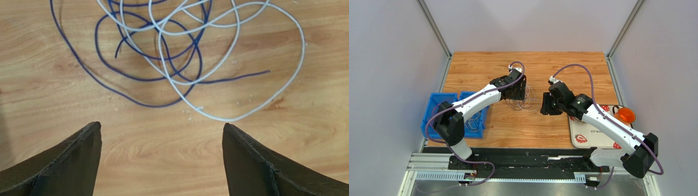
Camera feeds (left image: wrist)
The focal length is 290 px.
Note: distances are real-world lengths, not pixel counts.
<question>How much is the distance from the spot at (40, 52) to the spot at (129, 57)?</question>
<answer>~3.1 inches</answer>
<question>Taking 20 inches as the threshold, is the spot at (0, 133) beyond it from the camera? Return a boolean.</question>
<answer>false</answer>
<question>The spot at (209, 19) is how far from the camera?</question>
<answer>~10.1 inches</answer>
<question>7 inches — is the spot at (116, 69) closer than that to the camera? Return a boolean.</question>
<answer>false</answer>
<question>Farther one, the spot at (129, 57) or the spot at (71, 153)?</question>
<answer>the spot at (129, 57)</answer>
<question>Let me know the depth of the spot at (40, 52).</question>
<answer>~9.9 inches</answer>
